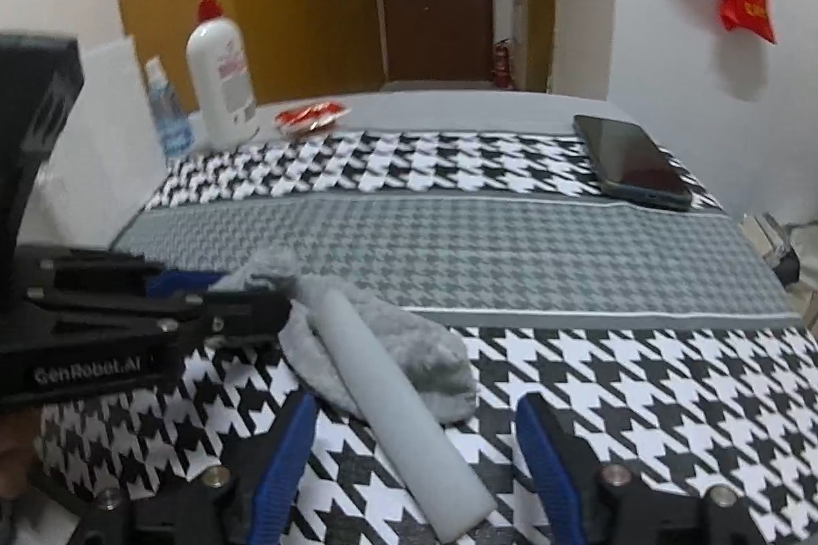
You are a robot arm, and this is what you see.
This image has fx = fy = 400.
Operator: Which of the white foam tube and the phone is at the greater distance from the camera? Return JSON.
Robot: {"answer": "phone"}
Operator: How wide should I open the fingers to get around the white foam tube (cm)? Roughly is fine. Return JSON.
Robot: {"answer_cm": 2}
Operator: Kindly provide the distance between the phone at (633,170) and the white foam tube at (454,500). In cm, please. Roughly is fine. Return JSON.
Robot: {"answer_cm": 27}
